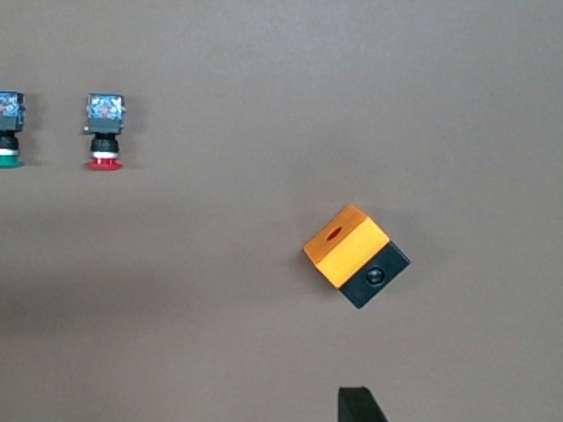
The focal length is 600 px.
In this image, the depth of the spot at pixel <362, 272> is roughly sixty-one centimetres.
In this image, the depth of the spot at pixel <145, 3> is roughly sixty centimetres.
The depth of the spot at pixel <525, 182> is seventy centimetres.
